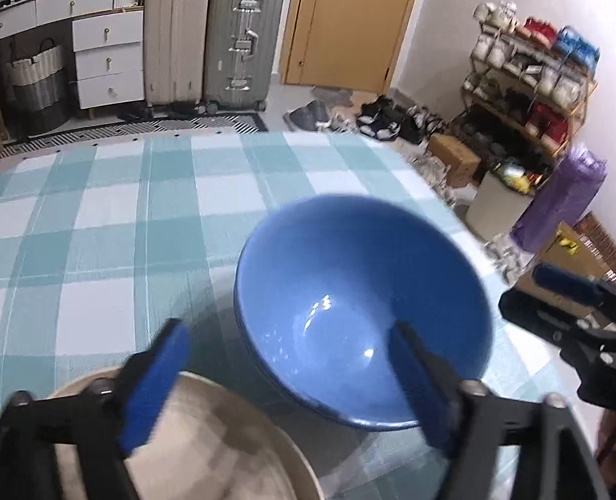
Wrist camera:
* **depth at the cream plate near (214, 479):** 0.20 metres
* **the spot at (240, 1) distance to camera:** 1.37 metres
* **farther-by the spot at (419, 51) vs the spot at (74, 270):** 2.16 metres
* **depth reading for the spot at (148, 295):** 0.32 metres
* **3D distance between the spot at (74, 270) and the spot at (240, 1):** 1.83 metres
